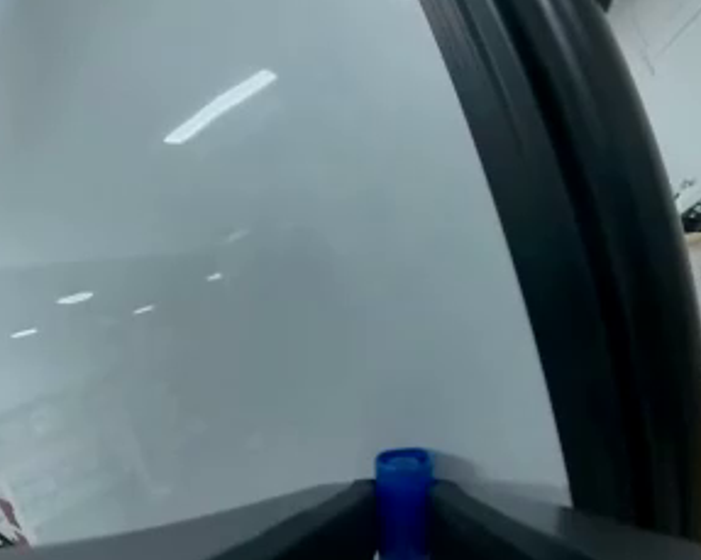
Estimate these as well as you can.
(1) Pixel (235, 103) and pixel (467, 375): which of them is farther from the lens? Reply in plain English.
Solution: It would be pixel (235, 103).
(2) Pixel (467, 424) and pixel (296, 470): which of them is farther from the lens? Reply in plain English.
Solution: It would be pixel (296, 470).
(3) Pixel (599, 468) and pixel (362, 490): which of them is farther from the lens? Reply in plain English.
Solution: It would be pixel (362, 490).
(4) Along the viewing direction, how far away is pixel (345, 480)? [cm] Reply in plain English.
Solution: Approximately 11.2 centimeters.
